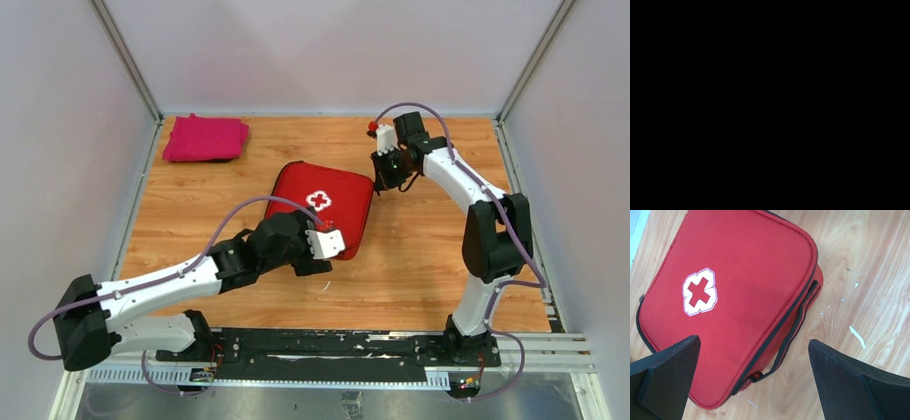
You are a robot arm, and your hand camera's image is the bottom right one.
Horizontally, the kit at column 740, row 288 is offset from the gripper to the left.
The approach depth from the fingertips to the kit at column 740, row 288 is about 0.087 m.
